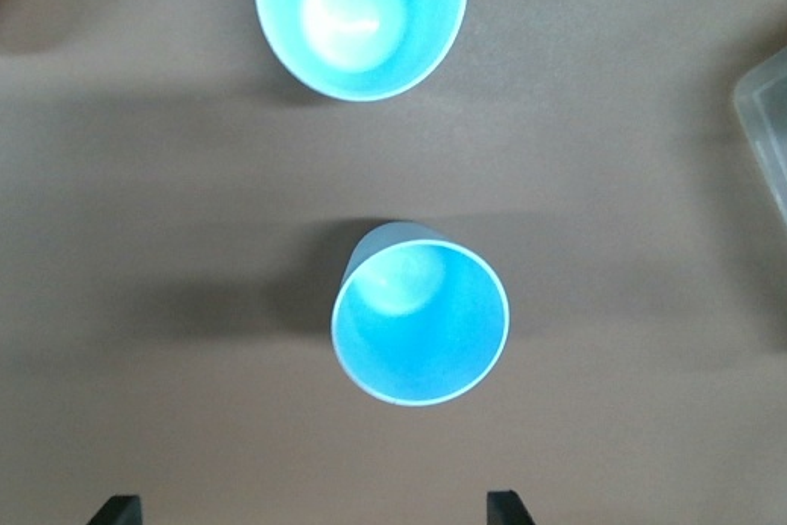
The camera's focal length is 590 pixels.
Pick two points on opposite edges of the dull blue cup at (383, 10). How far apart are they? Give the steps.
Physical span ~ 8.4 cm
Endpoints: (258, 10), (463, 10)
Span in pixels = 463 - 258 = 205 px
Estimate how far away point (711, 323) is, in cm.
34.9
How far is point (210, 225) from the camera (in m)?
0.32
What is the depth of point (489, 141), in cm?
31.1
